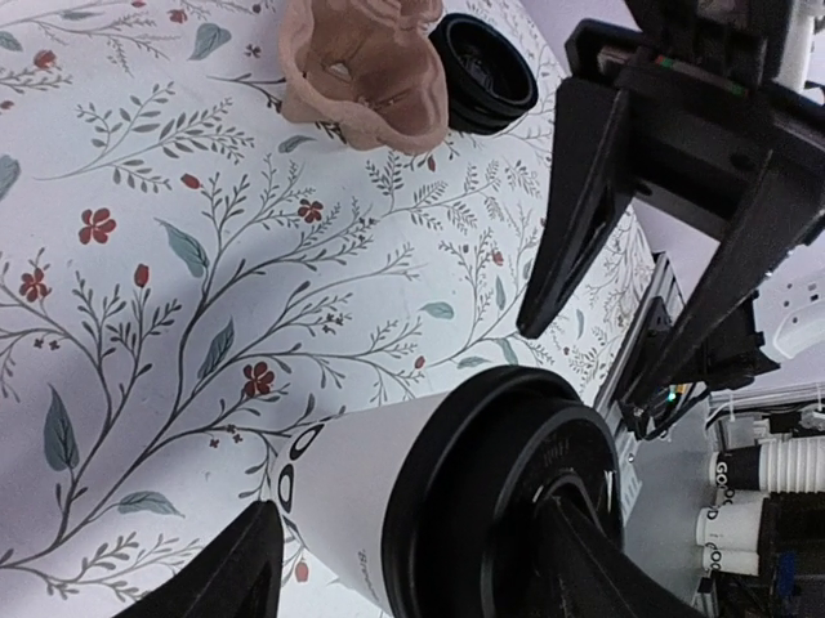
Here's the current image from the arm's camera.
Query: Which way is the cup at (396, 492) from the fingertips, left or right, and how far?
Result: 3 millimeters to the left.
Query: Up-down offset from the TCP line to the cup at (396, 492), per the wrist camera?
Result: 11 millimeters up.
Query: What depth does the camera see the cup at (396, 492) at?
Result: Around 90 millimeters.
